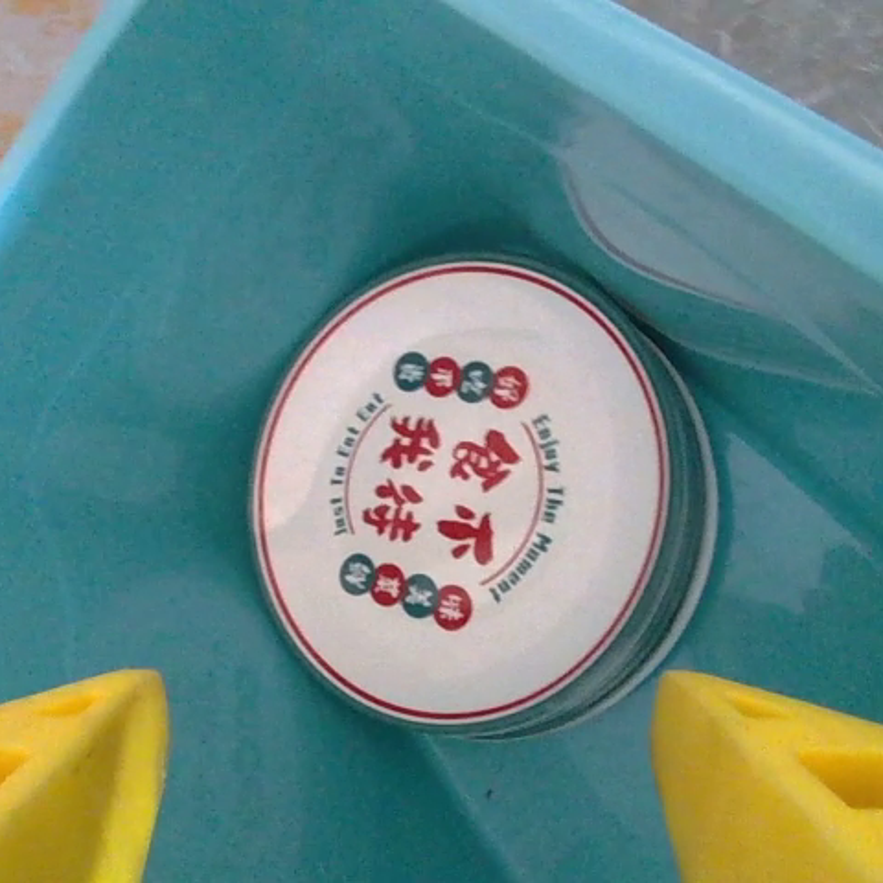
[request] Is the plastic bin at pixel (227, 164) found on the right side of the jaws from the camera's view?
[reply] no
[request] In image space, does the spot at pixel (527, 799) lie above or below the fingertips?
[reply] below
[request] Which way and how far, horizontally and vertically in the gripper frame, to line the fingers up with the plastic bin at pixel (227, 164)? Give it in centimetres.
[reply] 5.9 centimetres left, 5.0 centimetres up
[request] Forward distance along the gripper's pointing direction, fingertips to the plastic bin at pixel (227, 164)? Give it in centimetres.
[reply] about 17.9 centimetres
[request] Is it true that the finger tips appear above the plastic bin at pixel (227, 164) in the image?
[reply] no
